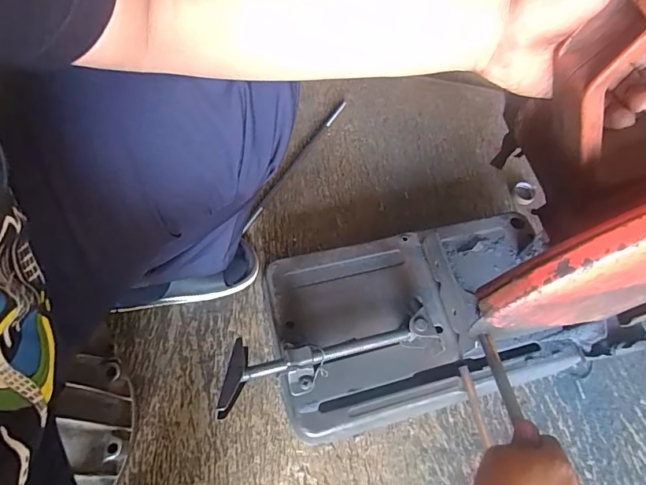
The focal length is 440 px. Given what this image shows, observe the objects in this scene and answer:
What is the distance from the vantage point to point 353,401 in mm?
576

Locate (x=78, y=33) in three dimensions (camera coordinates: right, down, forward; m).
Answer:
(-0.132, -0.114, 0.246)

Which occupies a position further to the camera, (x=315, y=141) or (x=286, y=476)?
(x=315, y=141)

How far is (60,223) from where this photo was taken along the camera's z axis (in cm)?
37.1

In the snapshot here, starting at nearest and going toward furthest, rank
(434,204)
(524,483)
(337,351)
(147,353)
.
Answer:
(524,483), (337,351), (147,353), (434,204)

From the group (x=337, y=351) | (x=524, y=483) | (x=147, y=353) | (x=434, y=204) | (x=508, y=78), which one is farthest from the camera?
(x=434, y=204)

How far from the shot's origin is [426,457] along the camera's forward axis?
0.610 metres

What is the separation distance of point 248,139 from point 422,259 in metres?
0.385

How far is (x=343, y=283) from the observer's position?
648mm

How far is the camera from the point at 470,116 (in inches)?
34.69

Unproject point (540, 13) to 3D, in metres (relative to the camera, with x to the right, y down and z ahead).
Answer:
(0.109, -0.115, 0.215)

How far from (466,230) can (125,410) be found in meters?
0.564

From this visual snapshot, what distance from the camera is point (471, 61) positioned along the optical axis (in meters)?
0.252

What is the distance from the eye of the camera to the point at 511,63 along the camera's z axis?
9.56 inches

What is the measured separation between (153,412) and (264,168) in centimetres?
41.7

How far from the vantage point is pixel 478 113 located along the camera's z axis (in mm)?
883

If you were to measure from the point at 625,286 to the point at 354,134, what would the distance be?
0.642 meters

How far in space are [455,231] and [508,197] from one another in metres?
0.182

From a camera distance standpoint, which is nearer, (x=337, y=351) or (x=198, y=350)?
(x=337, y=351)

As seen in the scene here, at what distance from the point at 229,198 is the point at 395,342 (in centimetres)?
31.2

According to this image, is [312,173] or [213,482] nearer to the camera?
[213,482]

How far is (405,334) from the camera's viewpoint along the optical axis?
57.6cm

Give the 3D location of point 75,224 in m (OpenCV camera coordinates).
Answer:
(-0.204, -0.015, 0.374)
